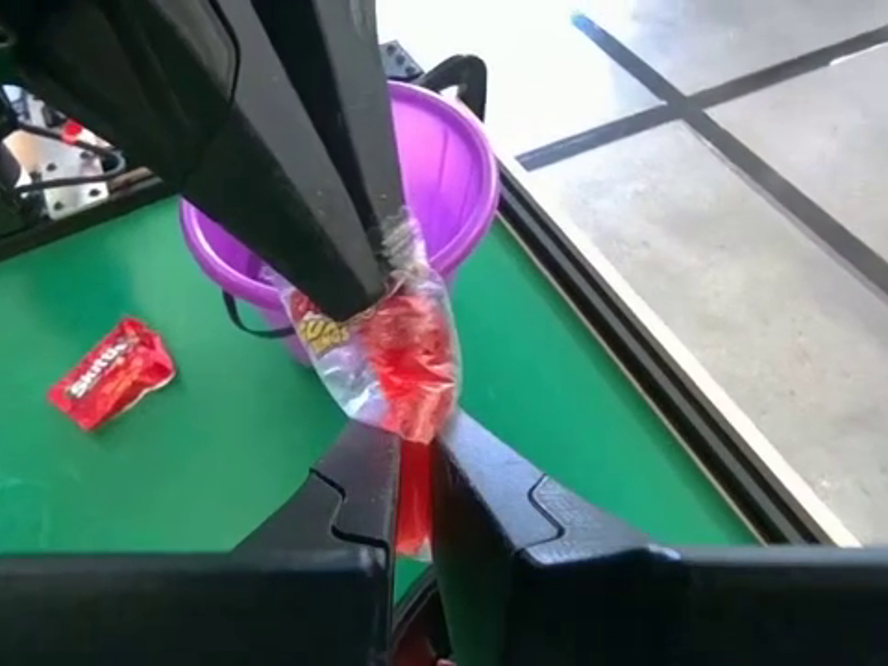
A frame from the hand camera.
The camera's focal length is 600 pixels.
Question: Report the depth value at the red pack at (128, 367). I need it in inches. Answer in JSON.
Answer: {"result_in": 16.2}

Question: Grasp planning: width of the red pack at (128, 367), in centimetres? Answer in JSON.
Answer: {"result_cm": 7.5}

